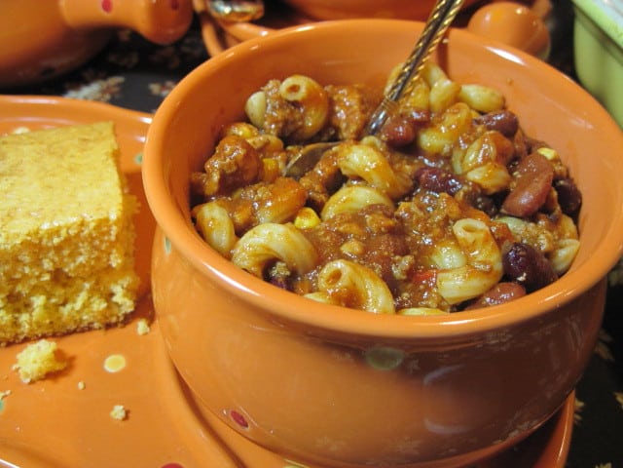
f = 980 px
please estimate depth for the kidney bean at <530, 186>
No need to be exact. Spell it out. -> Twenty-five centimetres
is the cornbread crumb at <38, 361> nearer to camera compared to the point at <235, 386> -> No
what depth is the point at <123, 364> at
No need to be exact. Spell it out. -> Twenty-seven centimetres
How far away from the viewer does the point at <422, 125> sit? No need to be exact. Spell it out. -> Twenty-seven centimetres
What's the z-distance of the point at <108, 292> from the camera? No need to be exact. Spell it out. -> Twenty-eight centimetres
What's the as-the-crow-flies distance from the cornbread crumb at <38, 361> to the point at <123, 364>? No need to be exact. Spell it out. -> Two centimetres
